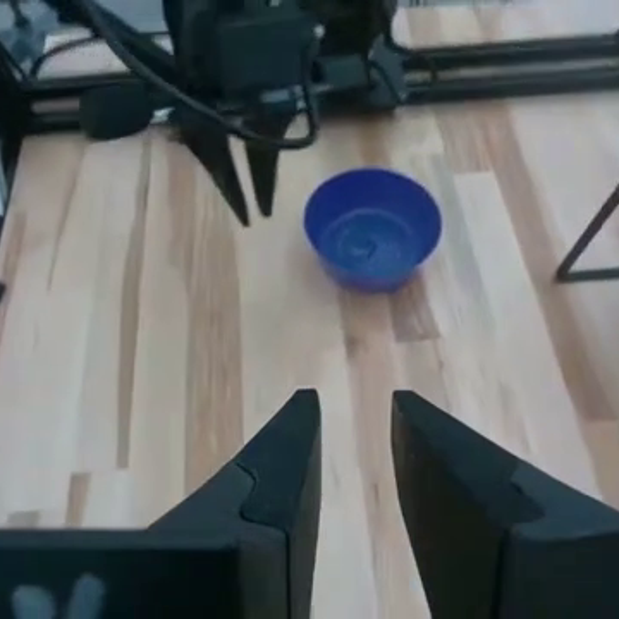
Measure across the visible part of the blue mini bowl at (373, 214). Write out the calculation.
Actual size ≈ 11.3 cm
Opposite edges: (326, 180), (415, 269)
Size in pixels = sqrt((415 - 326)^2 + (269 - 180)^2) = 126 px
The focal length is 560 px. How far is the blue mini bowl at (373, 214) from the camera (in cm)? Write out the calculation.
Distance = focal length * actual size / size in pixels = 560 * 11.3 / 126 = 50.2 cm
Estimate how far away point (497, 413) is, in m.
0.44
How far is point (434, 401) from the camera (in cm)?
44.6
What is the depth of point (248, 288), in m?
0.50
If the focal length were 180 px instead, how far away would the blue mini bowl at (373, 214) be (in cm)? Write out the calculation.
Distance = focal length * actual size / size in pixels = 180 * 11.3 / 126 = 16.1 cm
